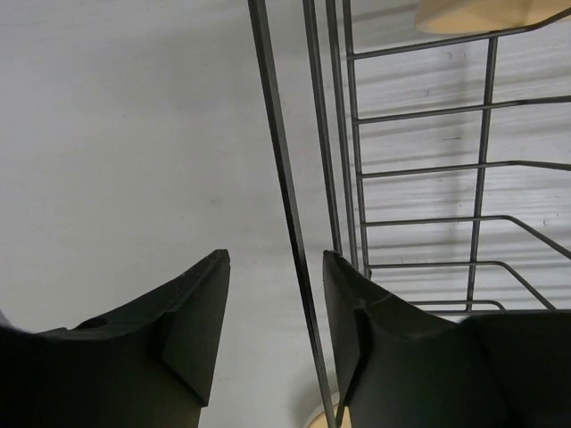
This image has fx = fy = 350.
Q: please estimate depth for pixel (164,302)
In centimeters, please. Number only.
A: 8.9
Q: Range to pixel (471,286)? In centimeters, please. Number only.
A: 24.1
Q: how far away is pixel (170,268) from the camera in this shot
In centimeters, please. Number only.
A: 27.7
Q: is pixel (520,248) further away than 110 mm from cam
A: Yes.
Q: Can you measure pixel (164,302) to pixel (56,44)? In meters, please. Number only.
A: 0.196
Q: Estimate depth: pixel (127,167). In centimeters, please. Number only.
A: 23.6
